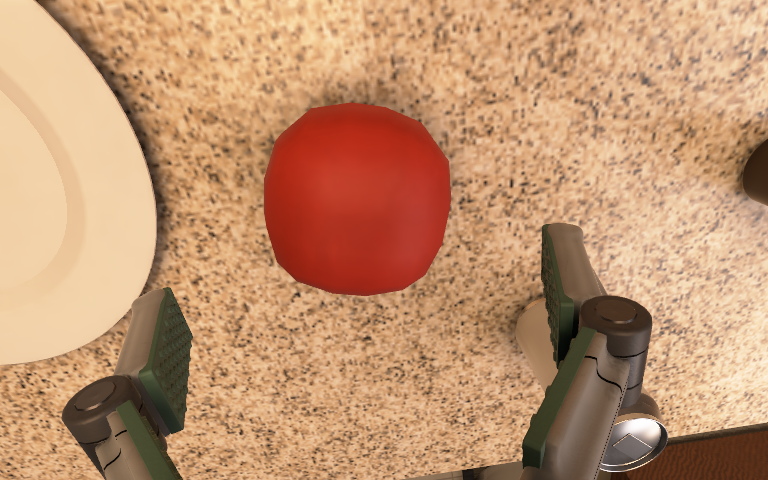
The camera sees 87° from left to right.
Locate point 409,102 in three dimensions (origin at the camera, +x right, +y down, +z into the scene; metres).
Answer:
(0.018, -0.095, 0.281)

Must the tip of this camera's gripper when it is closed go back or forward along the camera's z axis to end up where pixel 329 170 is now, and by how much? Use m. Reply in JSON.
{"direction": "forward", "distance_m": 0.037}

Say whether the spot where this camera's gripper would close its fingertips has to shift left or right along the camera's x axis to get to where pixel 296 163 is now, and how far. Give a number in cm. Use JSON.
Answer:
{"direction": "left", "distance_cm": 3.3}

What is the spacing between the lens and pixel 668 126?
299 mm

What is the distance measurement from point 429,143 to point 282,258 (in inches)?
3.98

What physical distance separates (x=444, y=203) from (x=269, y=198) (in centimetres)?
9.2

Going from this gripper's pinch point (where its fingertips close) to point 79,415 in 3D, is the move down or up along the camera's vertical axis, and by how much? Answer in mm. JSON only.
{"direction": "down", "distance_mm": 26}

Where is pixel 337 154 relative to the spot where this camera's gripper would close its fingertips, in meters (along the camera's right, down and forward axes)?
(-0.013, -0.057, 0.038)

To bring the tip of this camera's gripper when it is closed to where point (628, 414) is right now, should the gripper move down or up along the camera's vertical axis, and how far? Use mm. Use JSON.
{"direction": "down", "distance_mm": 89}

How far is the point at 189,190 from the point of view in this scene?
0.981ft

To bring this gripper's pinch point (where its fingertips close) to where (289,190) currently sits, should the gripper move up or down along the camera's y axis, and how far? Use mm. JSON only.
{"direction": "up", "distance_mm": 41}

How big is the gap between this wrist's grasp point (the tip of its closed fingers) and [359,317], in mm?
207

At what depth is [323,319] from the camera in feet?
1.169

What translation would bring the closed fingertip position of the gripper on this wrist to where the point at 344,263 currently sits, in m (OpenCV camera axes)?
(-0.011, -0.004, 0.052)

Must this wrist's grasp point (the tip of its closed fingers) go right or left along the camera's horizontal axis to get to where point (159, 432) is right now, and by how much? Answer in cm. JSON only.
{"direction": "left", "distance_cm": 5.4}

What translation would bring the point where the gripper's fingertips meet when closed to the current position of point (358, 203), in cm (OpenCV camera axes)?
(-0.3, -3.4, 3.9)

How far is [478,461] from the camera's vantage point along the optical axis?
45.3 centimetres

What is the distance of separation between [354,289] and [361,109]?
9.8 centimetres

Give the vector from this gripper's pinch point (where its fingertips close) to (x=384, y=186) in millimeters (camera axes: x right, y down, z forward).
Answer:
(9, -42, 38)

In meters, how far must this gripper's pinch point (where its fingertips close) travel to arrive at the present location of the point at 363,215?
0.049
